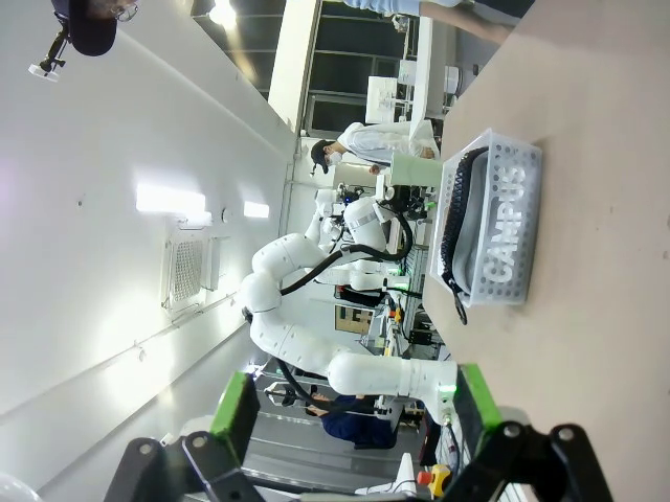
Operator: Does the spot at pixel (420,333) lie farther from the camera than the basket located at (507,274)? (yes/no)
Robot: Yes.
